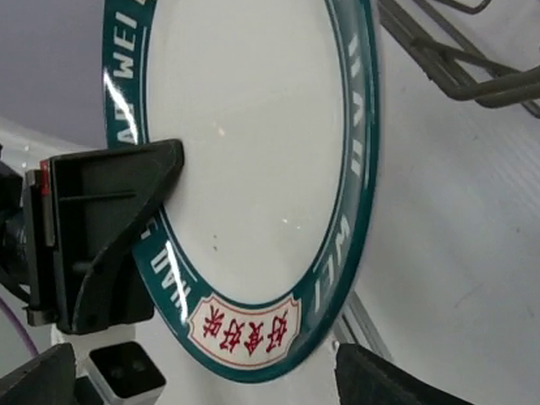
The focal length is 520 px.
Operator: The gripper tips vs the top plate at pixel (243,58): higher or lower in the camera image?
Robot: lower
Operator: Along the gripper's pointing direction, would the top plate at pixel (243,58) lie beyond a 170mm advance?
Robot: no
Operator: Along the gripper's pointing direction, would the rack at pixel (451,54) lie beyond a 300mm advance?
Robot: no
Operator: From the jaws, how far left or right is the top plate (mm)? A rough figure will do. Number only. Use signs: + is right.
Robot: +15
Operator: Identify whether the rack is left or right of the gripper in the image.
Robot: right
